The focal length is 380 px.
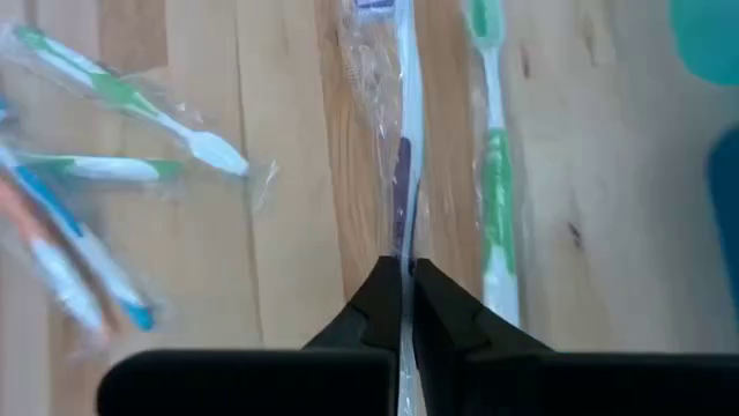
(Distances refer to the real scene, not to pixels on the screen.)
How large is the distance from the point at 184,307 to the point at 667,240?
217 millimetres

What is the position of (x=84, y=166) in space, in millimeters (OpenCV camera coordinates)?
(-160, -24, 208)

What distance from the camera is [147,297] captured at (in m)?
0.193

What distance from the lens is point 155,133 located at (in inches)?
7.85

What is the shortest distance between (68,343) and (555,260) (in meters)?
0.250

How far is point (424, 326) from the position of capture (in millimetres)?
82

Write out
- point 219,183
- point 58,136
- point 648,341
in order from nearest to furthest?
1. point 648,341
2. point 219,183
3. point 58,136

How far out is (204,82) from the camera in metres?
0.195

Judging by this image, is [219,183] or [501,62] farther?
[219,183]

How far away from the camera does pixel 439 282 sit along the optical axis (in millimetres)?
88

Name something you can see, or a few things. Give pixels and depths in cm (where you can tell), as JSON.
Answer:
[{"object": "green-handled brush", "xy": [494, 173], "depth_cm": 16.0}, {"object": "single wrapped toothbrush", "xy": [402, 173]}]

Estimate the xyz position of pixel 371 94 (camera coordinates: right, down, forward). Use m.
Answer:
(0.001, -0.054, 0.174)

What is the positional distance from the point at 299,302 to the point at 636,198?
0.490ft

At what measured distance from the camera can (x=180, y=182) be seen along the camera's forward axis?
0.636 ft

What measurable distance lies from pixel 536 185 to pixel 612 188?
0.095 feet

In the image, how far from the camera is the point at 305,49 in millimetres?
184

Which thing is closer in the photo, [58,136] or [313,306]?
[313,306]

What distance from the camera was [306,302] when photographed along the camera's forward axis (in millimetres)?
174
